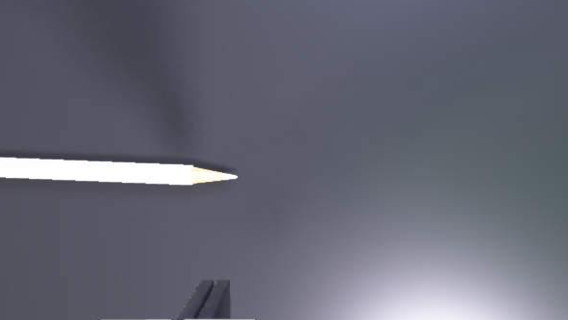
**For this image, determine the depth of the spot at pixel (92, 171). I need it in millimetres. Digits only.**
240

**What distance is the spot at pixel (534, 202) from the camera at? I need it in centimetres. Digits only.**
24.0

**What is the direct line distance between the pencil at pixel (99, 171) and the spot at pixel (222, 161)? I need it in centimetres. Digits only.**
5.3

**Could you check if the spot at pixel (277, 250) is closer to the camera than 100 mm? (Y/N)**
N

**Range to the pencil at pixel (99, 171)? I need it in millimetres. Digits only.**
240

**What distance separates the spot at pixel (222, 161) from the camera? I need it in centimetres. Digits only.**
24.5

